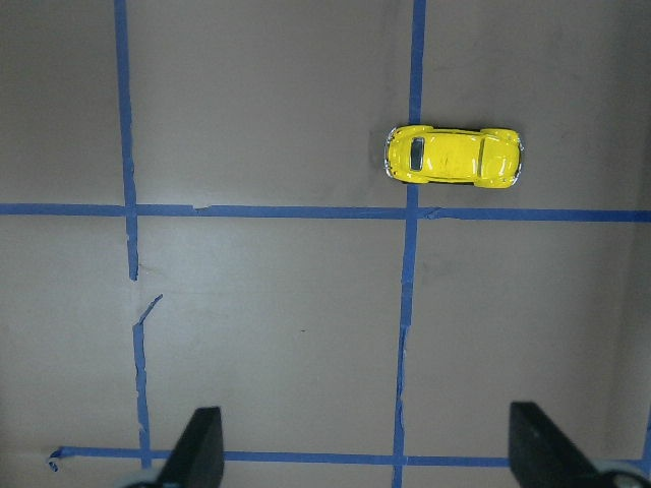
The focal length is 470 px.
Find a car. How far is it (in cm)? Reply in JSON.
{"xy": [421, 153], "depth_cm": 37.3}
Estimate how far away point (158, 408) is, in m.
0.452
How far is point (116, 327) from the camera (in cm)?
43.7
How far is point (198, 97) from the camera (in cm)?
39.7
